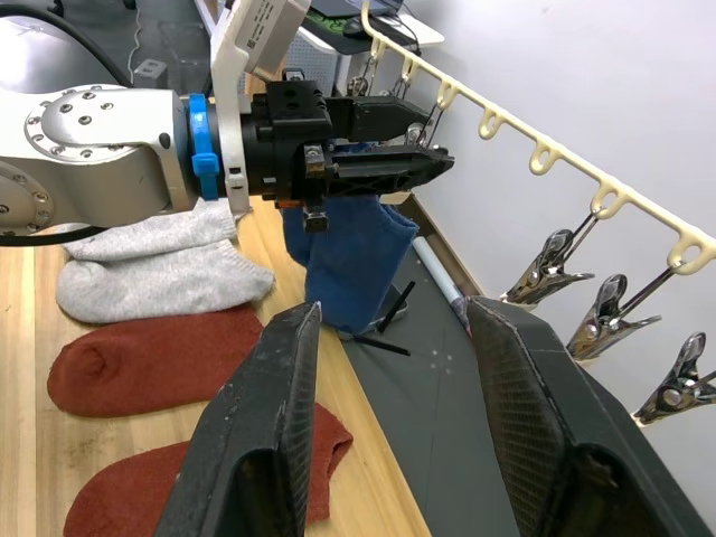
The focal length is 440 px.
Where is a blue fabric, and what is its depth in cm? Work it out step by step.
Position in the image: (351, 262)
Edge pixels: (284, 227), (392, 279)
Span in the image = sqrt((392 - 284)^2 + (279 - 227)^2) = 120 px
Physical span: about 9.7 cm
Depth = focal length * physical span / span in the image = 440 * 9.7 / 120 = 35.6 cm
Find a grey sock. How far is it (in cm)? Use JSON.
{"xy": [205, 279], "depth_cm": 42.2}
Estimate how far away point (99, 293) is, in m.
0.38
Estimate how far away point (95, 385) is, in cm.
33.2
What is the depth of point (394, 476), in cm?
35.0
